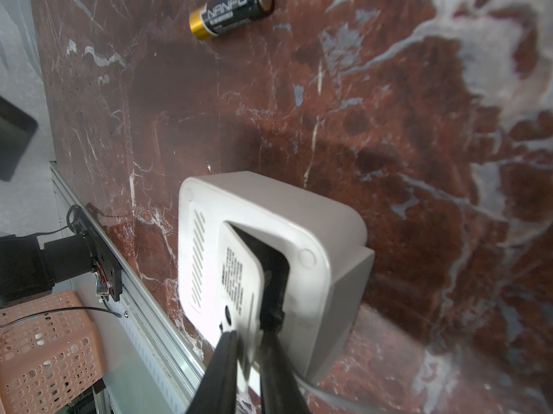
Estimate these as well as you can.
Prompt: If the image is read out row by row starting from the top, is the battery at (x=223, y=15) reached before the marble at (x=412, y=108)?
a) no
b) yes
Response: b

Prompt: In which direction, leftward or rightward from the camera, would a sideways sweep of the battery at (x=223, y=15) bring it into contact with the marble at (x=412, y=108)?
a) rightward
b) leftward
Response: a

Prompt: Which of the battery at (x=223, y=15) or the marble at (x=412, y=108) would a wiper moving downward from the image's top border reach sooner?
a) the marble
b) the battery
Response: b

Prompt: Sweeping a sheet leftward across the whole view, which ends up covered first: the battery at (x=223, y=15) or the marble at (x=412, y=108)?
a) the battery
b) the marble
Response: b

